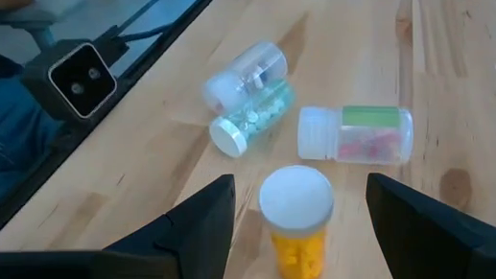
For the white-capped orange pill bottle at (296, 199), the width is 21mm.
